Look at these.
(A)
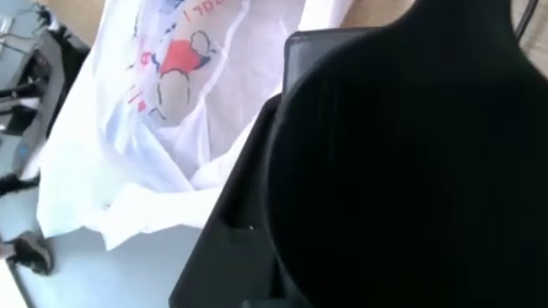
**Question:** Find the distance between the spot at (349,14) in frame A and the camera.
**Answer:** 0.316 m.

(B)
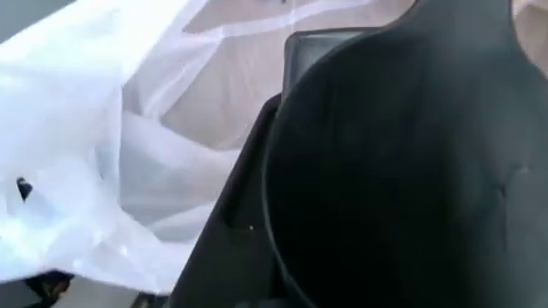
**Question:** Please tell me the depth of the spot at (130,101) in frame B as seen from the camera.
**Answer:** 0.263 m.

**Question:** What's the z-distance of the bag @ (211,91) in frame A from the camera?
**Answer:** 0.401 m.

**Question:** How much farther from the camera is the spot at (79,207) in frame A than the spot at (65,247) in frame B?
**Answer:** 0.126 m.

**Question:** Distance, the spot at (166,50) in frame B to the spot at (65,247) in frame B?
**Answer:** 0.155 m.

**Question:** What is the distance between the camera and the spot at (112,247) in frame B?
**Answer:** 0.156 m.

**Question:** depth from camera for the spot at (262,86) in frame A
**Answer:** 0.360 m.

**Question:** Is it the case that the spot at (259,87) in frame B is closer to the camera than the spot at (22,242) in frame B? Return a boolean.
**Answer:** False

